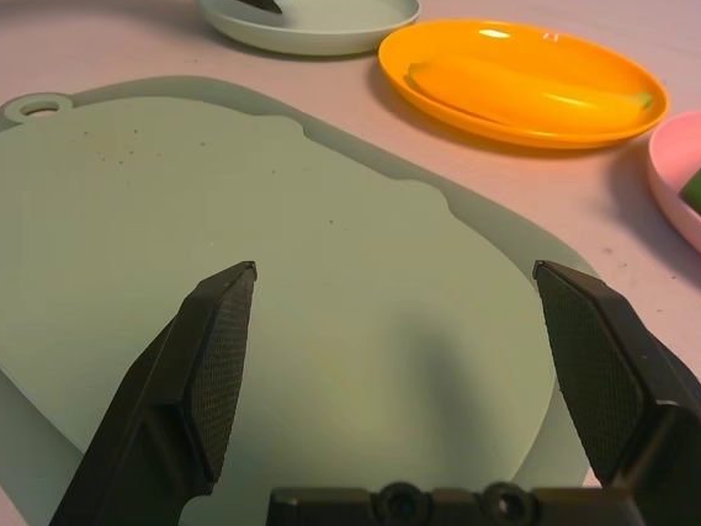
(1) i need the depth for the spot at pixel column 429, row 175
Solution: In this image, the depth of the spot at pixel column 429, row 175 is roughly 25.3 cm.
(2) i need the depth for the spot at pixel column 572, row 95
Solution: In this image, the depth of the spot at pixel column 572, row 95 is roughly 27.7 cm.
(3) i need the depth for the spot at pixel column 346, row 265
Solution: In this image, the depth of the spot at pixel column 346, row 265 is roughly 20.2 cm.
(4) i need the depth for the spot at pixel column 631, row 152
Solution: In this image, the depth of the spot at pixel column 631, row 152 is roughly 28.0 cm.
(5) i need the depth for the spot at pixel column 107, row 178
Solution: In this image, the depth of the spot at pixel column 107, row 178 is roughly 23.2 cm.
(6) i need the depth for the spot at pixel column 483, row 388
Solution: In this image, the depth of the spot at pixel column 483, row 388 is roughly 16.5 cm.
